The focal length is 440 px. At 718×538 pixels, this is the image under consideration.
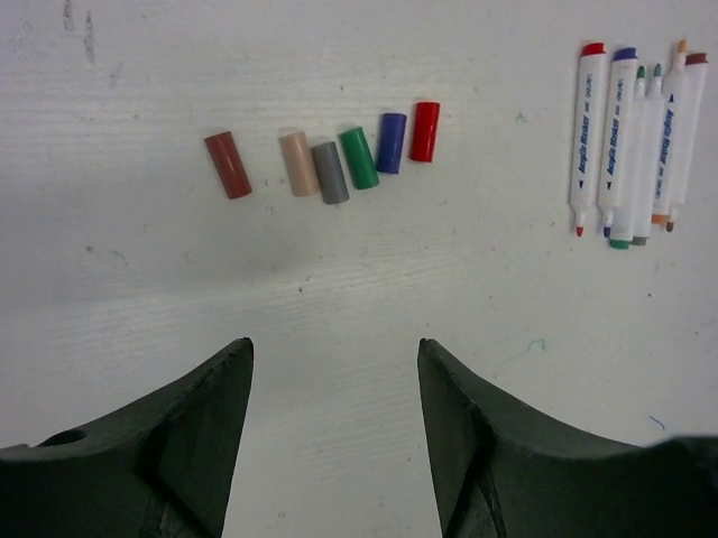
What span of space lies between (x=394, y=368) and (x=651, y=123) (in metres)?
0.218

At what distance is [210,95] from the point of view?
20.1 cm

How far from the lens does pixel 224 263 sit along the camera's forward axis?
0.221 meters

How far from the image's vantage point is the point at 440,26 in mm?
224

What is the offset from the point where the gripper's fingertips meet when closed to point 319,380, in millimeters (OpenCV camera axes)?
(-19, 38, 104)

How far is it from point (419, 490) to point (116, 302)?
0.223m

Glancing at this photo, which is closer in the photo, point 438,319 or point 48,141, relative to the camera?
point 48,141

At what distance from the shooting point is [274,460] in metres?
0.257

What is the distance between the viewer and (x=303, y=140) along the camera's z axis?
21.2 cm

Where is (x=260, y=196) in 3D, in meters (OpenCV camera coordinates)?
(-0.053, -0.038, 0.218)

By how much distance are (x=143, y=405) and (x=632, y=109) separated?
0.975 ft

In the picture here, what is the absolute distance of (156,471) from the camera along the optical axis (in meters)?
0.075

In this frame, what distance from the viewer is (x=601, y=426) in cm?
33.3

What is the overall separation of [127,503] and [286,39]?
20.1 cm

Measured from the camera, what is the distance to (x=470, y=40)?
0.231 meters

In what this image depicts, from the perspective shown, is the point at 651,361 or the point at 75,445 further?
the point at 651,361

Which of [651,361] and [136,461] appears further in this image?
[651,361]

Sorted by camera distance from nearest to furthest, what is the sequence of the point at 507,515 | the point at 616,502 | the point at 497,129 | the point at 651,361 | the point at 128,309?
the point at 616,502
the point at 507,515
the point at 128,309
the point at 497,129
the point at 651,361

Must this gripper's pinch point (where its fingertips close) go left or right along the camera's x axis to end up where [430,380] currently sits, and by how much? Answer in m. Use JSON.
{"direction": "right", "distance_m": 0.026}

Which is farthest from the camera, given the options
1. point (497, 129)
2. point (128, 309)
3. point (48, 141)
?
point (497, 129)

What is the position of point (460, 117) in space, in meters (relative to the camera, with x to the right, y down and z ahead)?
(0.052, -0.085, 0.239)

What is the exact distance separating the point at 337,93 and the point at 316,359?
0.468 feet

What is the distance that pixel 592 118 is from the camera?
25.2cm

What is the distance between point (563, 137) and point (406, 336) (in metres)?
0.153

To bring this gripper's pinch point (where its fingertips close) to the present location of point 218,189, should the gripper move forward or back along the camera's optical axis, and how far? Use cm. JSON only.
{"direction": "forward", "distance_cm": 6.4}

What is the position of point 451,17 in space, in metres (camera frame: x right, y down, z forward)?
(0.044, -0.132, 0.225)

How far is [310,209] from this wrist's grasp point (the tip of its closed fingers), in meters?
0.100
